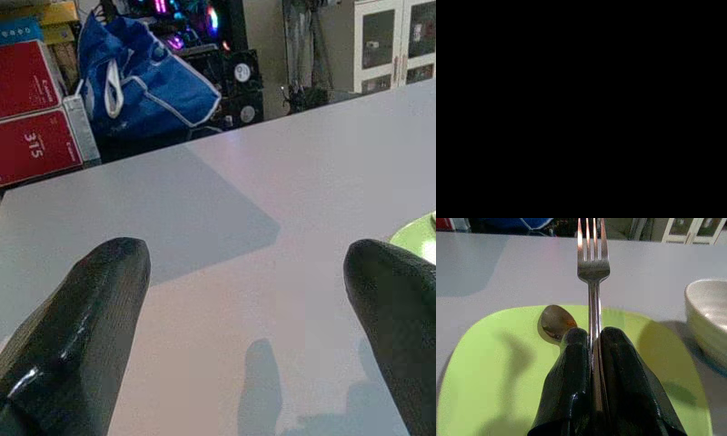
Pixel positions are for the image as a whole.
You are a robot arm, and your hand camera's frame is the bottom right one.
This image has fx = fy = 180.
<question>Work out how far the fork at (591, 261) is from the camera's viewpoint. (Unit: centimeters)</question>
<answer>13.7 centimeters.</answer>
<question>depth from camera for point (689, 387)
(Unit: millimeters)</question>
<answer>163 millimeters.</answer>
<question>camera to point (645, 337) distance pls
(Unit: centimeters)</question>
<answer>21.1 centimeters.</answer>
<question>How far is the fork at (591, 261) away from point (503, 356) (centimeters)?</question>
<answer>12.0 centimeters.</answer>
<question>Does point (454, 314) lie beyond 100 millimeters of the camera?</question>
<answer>Yes.</answer>
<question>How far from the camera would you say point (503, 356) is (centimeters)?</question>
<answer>17.7 centimeters.</answer>
